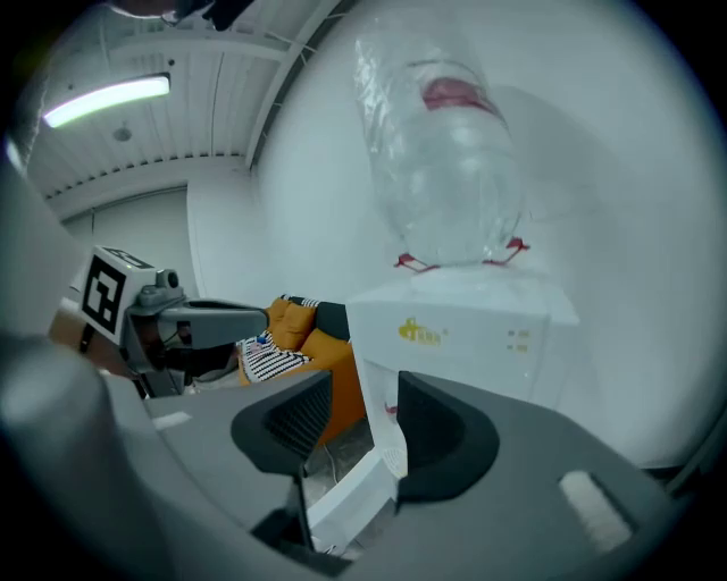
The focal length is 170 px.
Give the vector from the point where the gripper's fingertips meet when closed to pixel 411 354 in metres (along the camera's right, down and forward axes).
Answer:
(0.061, 0.032, 0.098)

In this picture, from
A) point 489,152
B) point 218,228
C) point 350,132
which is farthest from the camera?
point 218,228

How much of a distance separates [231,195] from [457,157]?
9.923 ft

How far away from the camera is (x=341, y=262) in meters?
0.979

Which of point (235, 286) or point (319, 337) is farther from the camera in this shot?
point (235, 286)

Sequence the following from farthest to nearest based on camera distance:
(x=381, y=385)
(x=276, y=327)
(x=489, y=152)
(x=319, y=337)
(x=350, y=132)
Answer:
(x=276, y=327) → (x=319, y=337) → (x=350, y=132) → (x=381, y=385) → (x=489, y=152)

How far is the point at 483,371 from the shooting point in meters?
0.142

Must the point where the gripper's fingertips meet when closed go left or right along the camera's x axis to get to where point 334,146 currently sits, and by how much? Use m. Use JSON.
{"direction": "left", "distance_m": 0.181}

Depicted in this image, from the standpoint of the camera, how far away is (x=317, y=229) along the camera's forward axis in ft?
3.578

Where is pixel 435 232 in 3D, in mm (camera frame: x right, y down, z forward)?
(98, -80, 234)

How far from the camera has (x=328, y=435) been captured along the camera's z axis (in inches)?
24.35

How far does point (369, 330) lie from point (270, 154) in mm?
2357

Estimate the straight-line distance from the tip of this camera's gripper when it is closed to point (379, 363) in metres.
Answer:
0.164

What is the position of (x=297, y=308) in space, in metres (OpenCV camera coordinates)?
(-0.562, 0.167, 1.294)

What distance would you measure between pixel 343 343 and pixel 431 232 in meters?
0.769

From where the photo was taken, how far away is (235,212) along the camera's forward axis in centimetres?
202.1

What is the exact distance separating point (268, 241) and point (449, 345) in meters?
2.481

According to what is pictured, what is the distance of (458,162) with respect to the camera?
0.168m

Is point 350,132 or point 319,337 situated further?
point 319,337

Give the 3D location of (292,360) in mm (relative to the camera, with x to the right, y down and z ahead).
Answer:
(-459, 445, 947)

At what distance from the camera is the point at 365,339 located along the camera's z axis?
26.7 cm

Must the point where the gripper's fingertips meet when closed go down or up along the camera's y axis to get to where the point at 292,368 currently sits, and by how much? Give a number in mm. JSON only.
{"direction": "down", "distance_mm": 405}

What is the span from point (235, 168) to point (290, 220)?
1.885m

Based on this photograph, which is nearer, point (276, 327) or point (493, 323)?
point (493, 323)

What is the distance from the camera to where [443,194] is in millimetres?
196

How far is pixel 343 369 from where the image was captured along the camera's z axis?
0.670m

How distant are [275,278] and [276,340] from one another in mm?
1263
